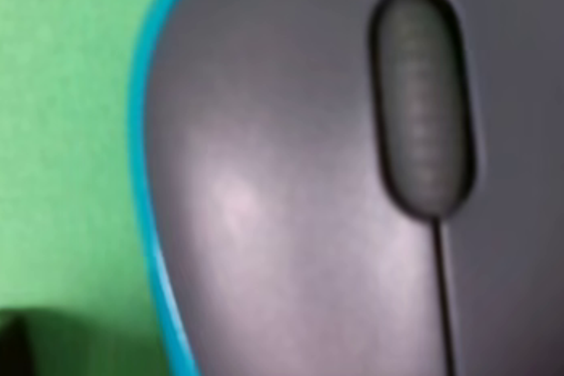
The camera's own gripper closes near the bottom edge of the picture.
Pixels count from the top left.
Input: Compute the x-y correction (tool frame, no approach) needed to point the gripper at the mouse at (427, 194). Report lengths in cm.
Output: 0.1 centimeters right and 3.9 centimeters up
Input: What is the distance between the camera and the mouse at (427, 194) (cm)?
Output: 8.3 centimeters
